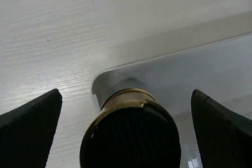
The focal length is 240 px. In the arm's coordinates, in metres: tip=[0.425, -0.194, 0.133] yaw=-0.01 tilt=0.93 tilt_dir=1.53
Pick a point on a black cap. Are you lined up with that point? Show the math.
Black cap: pixel (130, 152)
Where the gripper would land, going straight down: (124, 92)
Error right in the image ≈ 0.002 m
Error up in the image ≈ -0.020 m
Image right, in the arm's axes = (cos(yaw), sin(yaw)) = (cos(-0.01), sin(-0.01)) = (1.000, -0.010)
Image up, in the arm's axes = (-sin(yaw), cos(yaw)) = (0.010, 1.000)
Move = error right × image right + error up × image up = 0.002 × (1.000, -0.010) + (-0.020) × (0.010, 1.000) = (0.002, -0.020) m
Target = tip + move = (0.425, -0.194) + (0.002, -0.020) = (0.427, -0.214) m
Length of the move = √(0.002² + (-0.020)²) = 0.02010 m
Lined up (within 0.02 m)? 0.02010 ≥ 0.02, so no
